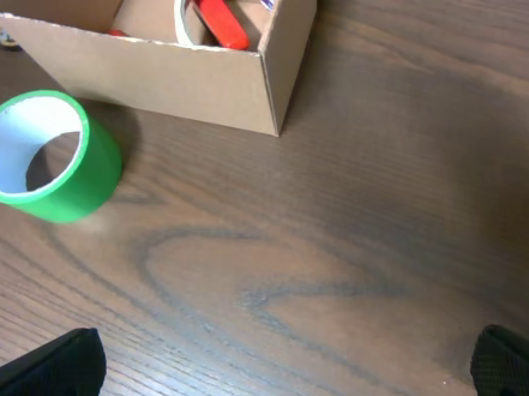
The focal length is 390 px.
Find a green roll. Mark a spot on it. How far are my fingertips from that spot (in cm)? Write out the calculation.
Where the fingertips would meet: pixel (284, 357), depth ≈ 9.5 cm
Green roll: pixel (42, 114), depth ≈ 30.2 cm
Ahead = object depth - fingertip depth = 30.2 - 9.5 = 20.7 cm
Right of the fingertips ≈ -19.0 cm
Down from the fingertips ≈ -11.3 cm
Distance = √(ahead² + right² + down²) = √(20.7² + (-19.0)² + (-11.3)²) = 30.3 cm
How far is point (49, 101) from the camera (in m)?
0.290
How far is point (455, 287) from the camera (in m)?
0.269
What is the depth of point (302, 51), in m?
0.328
